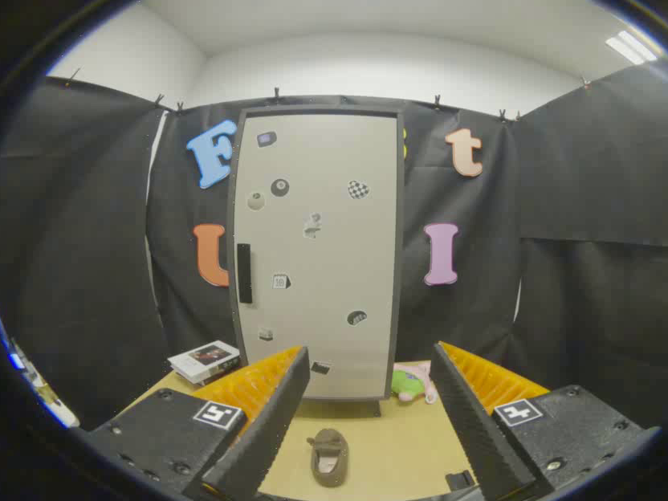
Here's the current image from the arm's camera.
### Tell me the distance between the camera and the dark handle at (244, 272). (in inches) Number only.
23.1

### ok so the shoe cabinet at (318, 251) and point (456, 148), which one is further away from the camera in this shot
point (456, 148)

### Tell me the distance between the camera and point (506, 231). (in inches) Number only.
40.1

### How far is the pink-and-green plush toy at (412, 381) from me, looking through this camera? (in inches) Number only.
28.7

